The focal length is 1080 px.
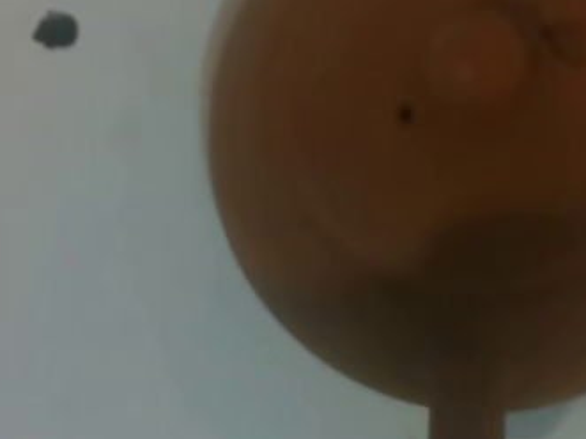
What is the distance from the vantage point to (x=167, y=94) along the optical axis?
0.224 meters

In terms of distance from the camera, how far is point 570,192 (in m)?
0.145

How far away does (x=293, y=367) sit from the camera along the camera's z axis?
0.216 metres

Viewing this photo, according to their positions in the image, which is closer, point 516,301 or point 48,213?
point 516,301

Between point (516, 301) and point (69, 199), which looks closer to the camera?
point (516, 301)

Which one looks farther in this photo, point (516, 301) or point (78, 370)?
point (78, 370)

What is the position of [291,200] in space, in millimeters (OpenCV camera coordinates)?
(0, -3, 156)

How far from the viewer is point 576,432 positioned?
0.672ft

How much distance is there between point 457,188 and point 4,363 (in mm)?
120

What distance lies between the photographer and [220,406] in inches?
8.58

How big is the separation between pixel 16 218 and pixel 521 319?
0.118m

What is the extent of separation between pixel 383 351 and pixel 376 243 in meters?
0.019

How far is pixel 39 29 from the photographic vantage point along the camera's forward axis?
0.229m

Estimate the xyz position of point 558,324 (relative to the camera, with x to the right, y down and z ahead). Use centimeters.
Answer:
(3.8, 1.5, 15.2)

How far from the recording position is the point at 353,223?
152 mm

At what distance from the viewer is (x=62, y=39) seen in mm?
228

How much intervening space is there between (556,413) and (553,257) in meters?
0.069

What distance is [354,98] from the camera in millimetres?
151

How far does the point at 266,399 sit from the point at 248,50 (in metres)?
0.083

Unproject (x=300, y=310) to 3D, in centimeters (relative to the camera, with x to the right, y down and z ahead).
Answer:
(0.1, 1.4, 16.3)
